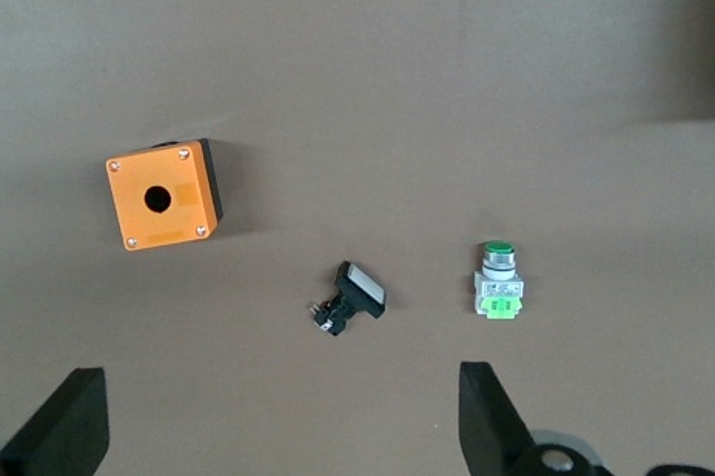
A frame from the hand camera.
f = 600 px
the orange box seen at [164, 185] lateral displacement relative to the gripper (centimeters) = left: 12.0
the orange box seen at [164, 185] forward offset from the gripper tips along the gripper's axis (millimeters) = 318
